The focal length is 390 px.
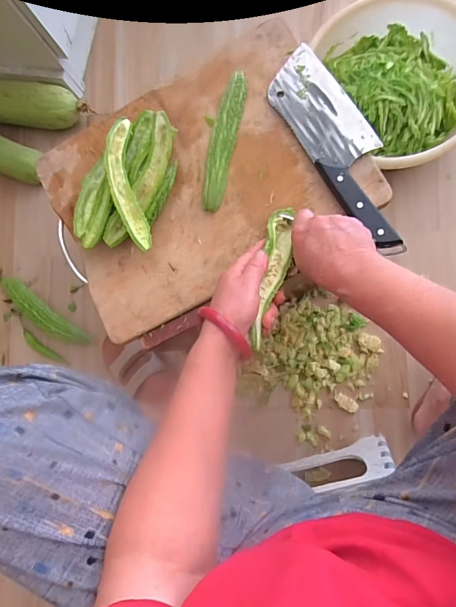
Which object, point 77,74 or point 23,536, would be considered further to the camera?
point 77,74

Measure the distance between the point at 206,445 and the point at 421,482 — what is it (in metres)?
0.20

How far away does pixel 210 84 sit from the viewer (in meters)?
0.52

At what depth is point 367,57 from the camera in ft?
2.15

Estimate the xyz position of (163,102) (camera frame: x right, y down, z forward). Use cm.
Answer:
(-8.6, -27.1, 53.2)

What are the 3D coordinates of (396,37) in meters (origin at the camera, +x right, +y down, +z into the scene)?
(0.286, -0.452, 0.669)

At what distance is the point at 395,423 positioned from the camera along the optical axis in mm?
663

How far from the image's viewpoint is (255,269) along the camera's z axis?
1.406 ft

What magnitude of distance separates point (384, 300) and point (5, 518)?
0.35 metres

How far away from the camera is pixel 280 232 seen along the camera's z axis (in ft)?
1.56

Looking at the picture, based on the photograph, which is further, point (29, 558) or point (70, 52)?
point (70, 52)

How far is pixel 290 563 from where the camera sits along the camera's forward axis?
0.838 feet

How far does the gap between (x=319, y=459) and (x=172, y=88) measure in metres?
0.59

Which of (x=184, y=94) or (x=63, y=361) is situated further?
(x=63, y=361)

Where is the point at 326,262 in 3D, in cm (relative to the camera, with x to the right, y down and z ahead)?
(9.9, -4.1, 39.7)

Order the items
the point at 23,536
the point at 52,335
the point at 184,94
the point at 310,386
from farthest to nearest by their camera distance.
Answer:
the point at 52,335
the point at 310,386
the point at 184,94
the point at 23,536

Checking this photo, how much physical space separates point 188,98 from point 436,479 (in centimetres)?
52.3

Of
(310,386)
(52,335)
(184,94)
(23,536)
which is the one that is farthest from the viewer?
(52,335)

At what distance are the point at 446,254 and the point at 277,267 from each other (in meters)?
0.39

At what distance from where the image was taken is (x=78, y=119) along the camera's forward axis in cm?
79.2

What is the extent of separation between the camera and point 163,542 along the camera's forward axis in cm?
30.9

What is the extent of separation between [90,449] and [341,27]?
2.420ft

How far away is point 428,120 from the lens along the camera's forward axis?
0.62m
